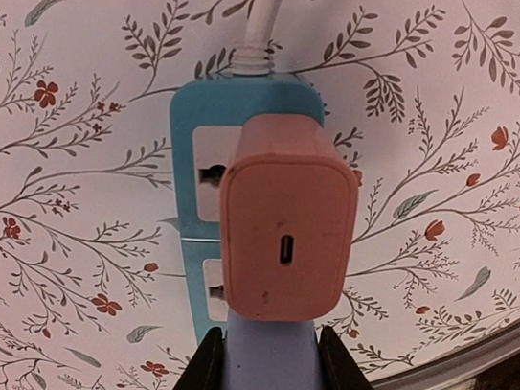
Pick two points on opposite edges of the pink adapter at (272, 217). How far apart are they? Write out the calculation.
Physical size ≈ 2.7 cm
Edges: (220, 217), (354, 217)
Size in pixels = 354 − 220 = 134 px
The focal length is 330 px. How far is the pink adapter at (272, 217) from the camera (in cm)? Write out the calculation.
Depth = focal length × physical size ÷ size in pixels = 330 × 2.7 ÷ 134 = 6.6 cm
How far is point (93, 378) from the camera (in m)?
0.199
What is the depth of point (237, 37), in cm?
11.8
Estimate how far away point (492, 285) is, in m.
0.165
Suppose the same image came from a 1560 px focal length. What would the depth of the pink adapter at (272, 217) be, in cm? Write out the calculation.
Depth = focal length × physical size ÷ size in pixels = 1560 × 2.7 ÷ 134 = 31.4 cm
